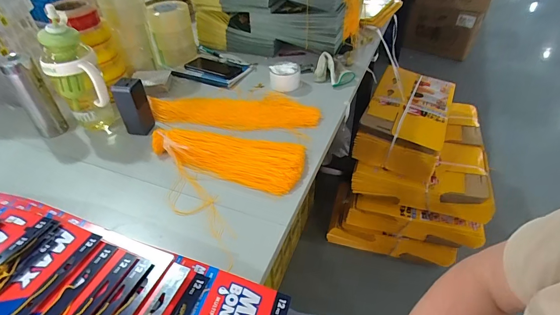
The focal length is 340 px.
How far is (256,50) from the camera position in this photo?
1093 millimetres

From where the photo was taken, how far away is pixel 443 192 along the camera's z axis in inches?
45.29

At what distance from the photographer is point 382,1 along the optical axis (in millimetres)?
1441

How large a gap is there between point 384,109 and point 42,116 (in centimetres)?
104.0

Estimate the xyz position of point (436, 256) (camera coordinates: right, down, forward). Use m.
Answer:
(0.596, 0.376, 1.296)

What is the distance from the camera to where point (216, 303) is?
0.46 metres

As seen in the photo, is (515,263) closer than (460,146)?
Yes

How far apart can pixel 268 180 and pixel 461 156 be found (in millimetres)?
999

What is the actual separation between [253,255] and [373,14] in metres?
1.13

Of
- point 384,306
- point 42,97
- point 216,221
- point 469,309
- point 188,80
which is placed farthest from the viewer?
point 384,306

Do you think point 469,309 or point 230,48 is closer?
point 469,309

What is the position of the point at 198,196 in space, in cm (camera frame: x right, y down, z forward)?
(-15.8, 7.5, 65.8)

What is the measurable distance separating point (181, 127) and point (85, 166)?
217 mm

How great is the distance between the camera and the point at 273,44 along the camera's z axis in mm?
1059

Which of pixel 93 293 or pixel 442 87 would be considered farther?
pixel 442 87

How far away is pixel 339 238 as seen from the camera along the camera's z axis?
139.1 cm

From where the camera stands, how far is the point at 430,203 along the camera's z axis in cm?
119.9

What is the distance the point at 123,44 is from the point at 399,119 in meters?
0.92

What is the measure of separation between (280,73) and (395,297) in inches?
36.26

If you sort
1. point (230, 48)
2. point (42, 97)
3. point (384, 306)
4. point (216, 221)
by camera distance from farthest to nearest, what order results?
point (384, 306)
point (230, 48)
point (42, 97)
point (216, 221)

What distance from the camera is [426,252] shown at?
4.275 ft

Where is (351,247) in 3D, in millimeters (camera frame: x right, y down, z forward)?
(295, 371, 1409)

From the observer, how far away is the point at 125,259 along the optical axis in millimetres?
473
